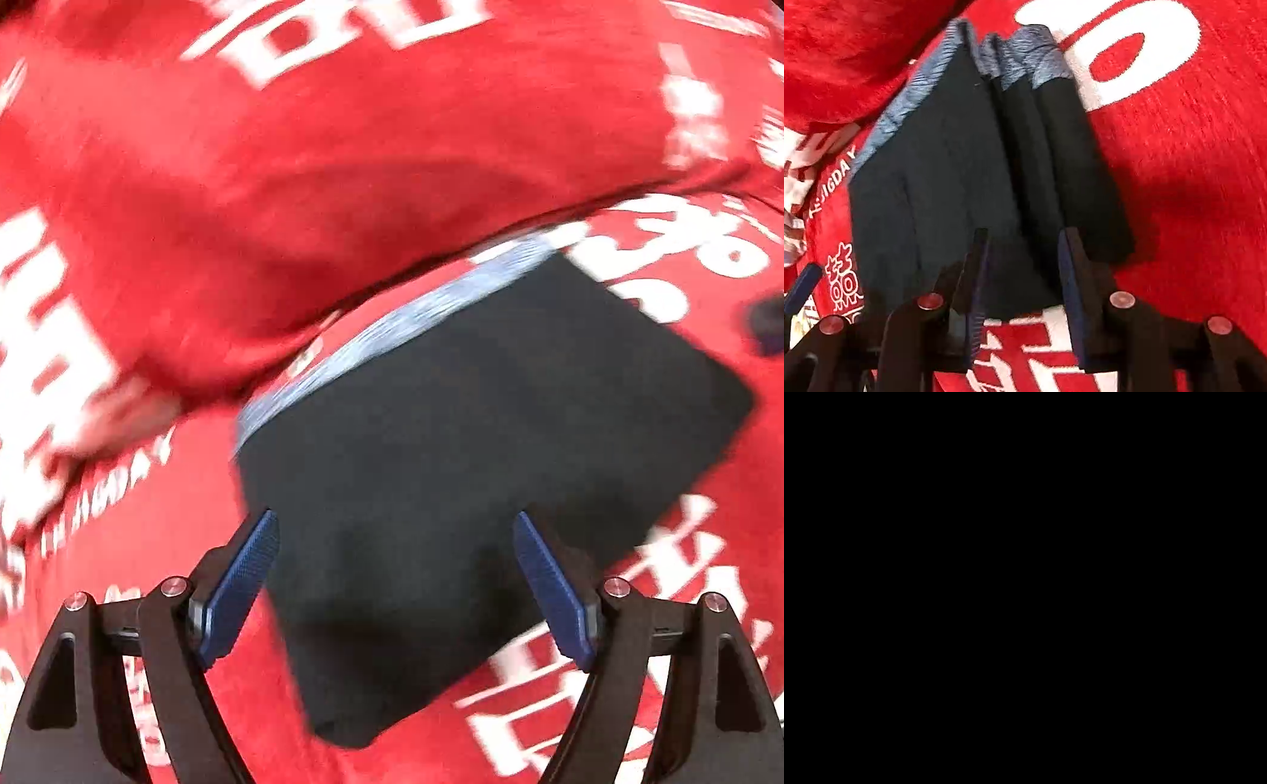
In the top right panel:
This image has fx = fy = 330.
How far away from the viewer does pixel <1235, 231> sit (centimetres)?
16.0 cm
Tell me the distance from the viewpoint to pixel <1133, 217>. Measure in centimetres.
20.2 cm
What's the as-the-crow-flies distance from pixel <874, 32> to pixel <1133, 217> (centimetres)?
30.2 cm
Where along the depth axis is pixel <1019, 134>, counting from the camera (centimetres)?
19.7 cm
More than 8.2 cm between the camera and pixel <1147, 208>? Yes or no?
Yes
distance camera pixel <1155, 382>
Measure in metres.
0.055 m
